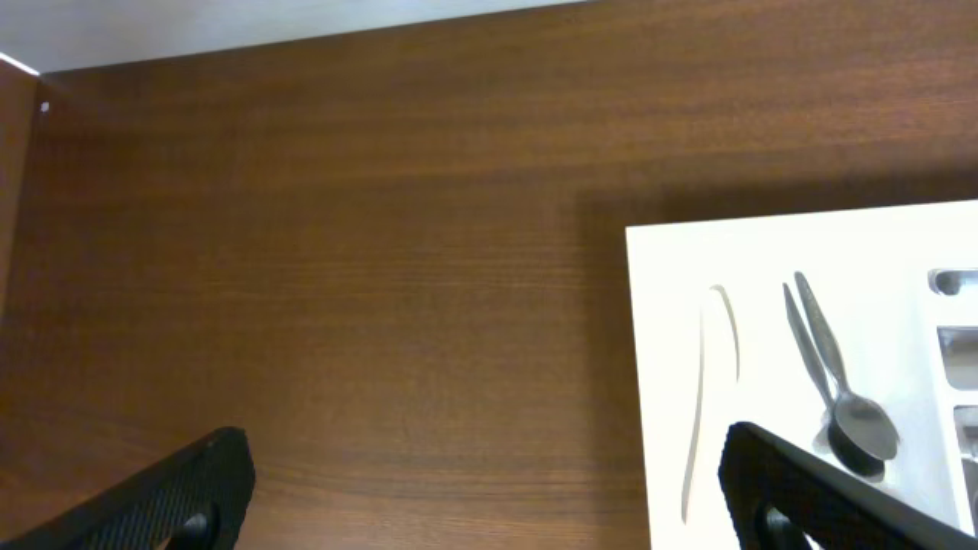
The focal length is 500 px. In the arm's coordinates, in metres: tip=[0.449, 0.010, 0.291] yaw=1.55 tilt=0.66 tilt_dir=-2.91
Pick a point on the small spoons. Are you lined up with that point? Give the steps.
Small spoons: at (867, 425)
Going straight down, the gripper lands at: (561, 389)
Error right in the image ≈ 0.205 m
Error up in the image ≈ -0.020 m
Image right, in the arm's axes = (cos(yaw), sin(yaw)) = (cos(1.55), sin(1.55)) = (0.021, 1.000)
Image up, in the arm's axes = (-sin(yaw), cos(yaw)) = (-1.000, 0.021)
Move = error right × image right + error up × image up = 0.205 × (0.021, 1.000) + (-0.020) × (-1.000, 0.021) = (0.024, 0.205) m
Target = tip + move = (0.449, 0.010) + (0.024, 0.205) = (0.473, 0.215) m
Length of the move = √(0.024² + 0.205²) = 0.206 m
Lined up (within 0.02 m)? 0.206 ≥ 0.02, so no
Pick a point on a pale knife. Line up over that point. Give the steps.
Pale knife: at (706, 388)
Going straight down, the gripper lands at: (561, 389)
Error right in the image ≈ 0.106 m
Error up in the image ≈ 0.002 m
Image right, in the arm's axes = (cos(yaw), sin(yaw)) = (cos(1.55), sin(1.55)) = (0.021, 1.000)
Image up, in the arm's axes = (-sin(yaw), cos(yaw)) = (-1.000, 0.021)
Move = error right × image right + error up × image up = 0.106 × (0.021, 1.000) + 0.002 × (-1.000, 0.021) = (0.000, 0.106) m
Target = tip + move = (0.449, 0.010) + (0.000, 0.106) = (0.449, 0.116) m
Length of the move = √(0.000² + 0.106²) = 0.106 m
Lined up already (within 0.02 m)? 0.106 ≥ 0.02, so no
